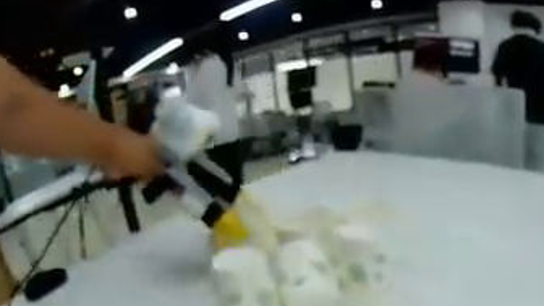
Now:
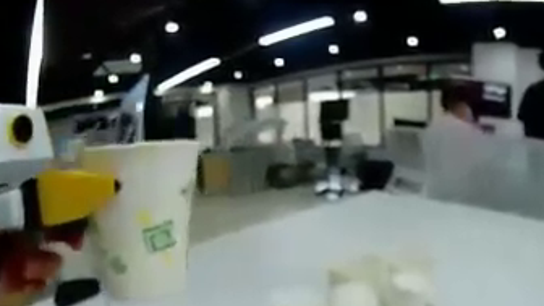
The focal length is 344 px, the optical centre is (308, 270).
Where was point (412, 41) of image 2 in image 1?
[376, 3]
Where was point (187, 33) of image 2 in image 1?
[145, 17]
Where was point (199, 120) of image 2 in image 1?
[166, 101]
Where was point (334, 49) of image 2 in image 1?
[297, 17]
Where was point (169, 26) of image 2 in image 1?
[127, 12]
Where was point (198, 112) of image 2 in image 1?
[165, 94]
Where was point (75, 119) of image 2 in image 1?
hidden
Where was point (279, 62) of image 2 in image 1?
[243, 35]
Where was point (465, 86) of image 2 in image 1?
[432, 44]
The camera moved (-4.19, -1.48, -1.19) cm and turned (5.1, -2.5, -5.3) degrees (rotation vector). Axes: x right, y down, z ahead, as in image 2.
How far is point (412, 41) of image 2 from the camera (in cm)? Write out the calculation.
In image 1: (376, 3)
Lens distortion: too large to triangulate
Depth ≈ 428.3 cm
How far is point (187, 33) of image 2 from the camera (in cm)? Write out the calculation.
In image 1: (145, 17)
Lens distortion: too large to triangulate
Depth ≈ 384.5 cm
